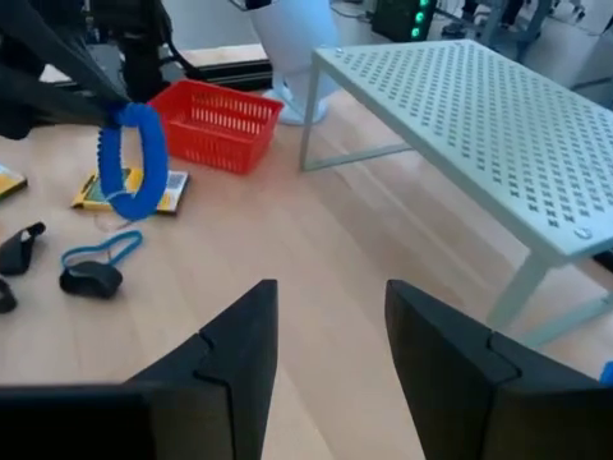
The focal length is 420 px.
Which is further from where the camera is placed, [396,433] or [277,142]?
[277,142]

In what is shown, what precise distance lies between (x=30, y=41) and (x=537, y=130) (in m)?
0.370

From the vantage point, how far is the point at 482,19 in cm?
329.3

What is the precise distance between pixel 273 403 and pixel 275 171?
11.69 inches

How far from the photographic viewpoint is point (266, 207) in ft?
1.550

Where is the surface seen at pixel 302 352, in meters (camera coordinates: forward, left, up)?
(0.346, 0.004, -0.102)

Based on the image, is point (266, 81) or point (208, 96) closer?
point (208, 96)

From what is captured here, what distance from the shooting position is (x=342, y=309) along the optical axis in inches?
15.03

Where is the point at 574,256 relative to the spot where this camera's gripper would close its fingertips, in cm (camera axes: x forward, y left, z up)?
(13.8, -15.1, 0.2)

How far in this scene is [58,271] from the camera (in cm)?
37.3

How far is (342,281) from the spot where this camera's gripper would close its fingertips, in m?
0.300

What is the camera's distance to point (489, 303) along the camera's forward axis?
40.9 cm

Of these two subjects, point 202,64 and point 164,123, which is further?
point 202,64

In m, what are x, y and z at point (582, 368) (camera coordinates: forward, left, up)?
(0.367, -0.243, -0.122)

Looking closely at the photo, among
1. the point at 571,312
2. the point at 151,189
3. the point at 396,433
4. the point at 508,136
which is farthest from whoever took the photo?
the point at 571,312

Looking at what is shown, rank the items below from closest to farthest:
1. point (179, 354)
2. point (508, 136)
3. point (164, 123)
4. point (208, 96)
1. point (179, 354)
2. point (508, 136)
3. point (164, 123)
4. point (208, 96)

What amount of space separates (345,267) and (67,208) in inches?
11.80

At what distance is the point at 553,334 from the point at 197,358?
0.416 metres

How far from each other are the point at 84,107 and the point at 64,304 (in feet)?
0.786

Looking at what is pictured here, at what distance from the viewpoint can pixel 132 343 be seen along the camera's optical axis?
1.085 feet

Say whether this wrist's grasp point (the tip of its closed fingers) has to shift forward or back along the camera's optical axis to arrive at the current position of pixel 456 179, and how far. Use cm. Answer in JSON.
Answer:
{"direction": "forward", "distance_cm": 19.0}

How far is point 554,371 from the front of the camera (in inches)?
2.47

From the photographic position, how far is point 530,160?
321 millimetres

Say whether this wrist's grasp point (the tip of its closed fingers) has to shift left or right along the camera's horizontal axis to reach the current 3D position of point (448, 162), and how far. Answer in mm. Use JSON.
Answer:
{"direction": "right", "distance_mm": 95}

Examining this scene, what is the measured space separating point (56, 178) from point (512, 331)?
508mm

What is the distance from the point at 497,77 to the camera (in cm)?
44.0

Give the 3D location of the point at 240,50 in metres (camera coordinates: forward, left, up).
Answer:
(0.785, 0.126, 0.343)
